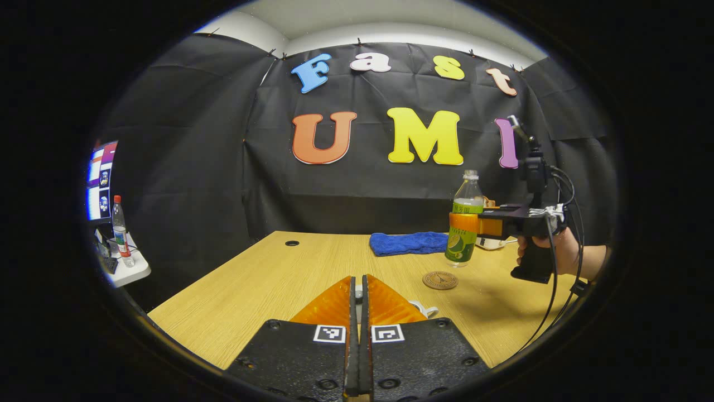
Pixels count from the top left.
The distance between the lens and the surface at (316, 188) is 775 mm.
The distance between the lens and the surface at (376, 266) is 474 mm.
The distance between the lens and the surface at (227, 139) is 652 mm.
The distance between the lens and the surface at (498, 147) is 635 mm.
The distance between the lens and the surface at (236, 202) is 745 mm.
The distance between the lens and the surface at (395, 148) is 735 mm.
